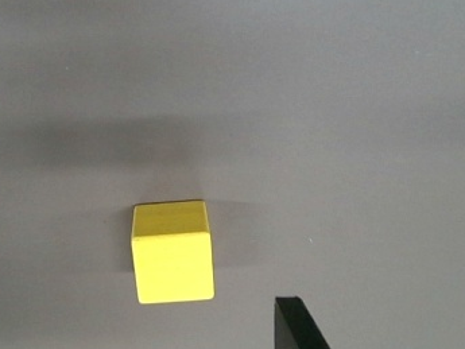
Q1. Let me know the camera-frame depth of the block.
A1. 33.1 centimetres.

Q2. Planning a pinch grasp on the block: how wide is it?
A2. 5.0 centimetres.

